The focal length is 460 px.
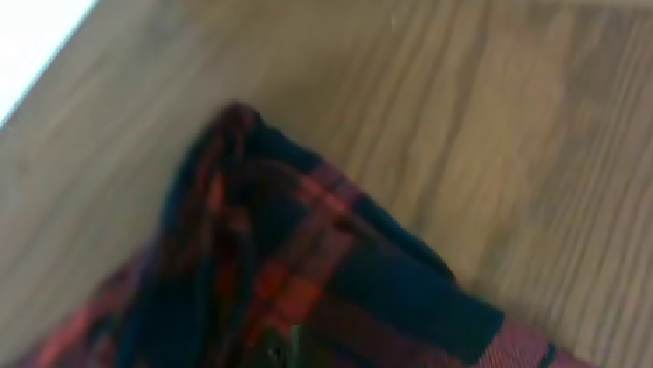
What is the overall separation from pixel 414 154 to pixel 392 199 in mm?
23

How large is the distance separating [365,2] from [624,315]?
190 mm

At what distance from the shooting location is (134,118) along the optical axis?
0.27 m

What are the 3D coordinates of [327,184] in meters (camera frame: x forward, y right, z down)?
(0.199, 0.000, 0.000)

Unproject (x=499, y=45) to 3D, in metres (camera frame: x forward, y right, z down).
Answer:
(0.216, 0.078, -0.063)

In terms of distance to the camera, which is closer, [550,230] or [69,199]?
[550,230]

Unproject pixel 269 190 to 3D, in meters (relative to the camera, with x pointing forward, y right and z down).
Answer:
(0.180, -0.023, 0.003)

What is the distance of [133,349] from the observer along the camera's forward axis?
15.8cm

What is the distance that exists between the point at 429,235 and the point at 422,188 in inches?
0.84

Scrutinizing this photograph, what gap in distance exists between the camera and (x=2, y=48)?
11.89 inches

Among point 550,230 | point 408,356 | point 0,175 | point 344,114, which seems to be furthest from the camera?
point 0,175

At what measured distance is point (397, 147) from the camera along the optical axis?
20.6cm

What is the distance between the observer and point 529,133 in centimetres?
19.2

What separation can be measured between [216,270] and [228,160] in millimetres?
45

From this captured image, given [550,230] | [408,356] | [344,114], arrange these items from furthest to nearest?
[344,114]
[550,230]
[408,356]

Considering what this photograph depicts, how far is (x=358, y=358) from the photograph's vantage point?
13.8cm

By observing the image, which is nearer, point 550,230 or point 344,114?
point 550,230

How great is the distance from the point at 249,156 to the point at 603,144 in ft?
0.45

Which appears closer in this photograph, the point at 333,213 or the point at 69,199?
the point at 333,213

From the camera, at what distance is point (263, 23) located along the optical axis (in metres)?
0.27

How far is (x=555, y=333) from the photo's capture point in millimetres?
157

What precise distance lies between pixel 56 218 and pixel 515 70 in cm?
25.5

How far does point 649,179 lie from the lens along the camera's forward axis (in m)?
0.17
